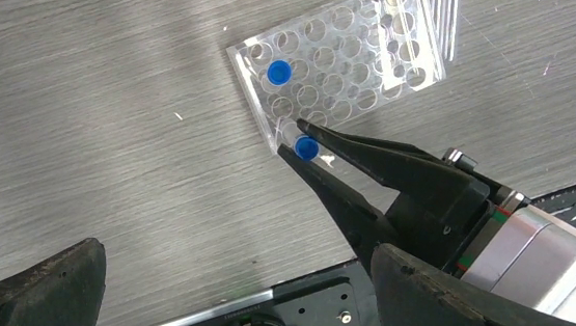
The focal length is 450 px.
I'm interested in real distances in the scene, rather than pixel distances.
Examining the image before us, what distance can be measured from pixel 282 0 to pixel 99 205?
0.20 metres

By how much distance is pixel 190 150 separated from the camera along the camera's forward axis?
33.4 centimetres

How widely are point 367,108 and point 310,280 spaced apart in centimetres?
15.9

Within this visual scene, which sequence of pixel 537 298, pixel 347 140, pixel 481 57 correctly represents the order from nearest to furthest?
pixel 537 298
pixel 347 140
pixel 481 57

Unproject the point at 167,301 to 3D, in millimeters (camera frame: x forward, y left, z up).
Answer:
(371, 104, -119)

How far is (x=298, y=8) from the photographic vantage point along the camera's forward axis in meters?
0.32

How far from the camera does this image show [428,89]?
0.37 meters

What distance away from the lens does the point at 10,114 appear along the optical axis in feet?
0.96

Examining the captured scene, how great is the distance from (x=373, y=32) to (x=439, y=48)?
5.8cm

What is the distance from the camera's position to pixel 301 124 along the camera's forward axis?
275 millimetres

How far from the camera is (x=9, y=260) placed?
1.066 ft

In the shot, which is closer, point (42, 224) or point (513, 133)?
point (42, 224)

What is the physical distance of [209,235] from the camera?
0.36m

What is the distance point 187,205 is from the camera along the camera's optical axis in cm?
34.7

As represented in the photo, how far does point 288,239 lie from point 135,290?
13.6 cm

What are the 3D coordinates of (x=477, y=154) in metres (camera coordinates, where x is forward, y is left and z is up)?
(0.399, -0.160, 0.007)

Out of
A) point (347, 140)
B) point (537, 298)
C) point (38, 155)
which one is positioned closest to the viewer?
point (537, 298)

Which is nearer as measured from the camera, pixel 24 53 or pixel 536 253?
pixel 536 253

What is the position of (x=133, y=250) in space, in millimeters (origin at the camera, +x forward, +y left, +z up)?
(348, 125, -71)

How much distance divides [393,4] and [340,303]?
25.2 centimetres

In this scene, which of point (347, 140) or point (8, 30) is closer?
point (347, 140)

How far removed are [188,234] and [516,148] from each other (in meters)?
0.29

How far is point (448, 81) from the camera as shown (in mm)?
369
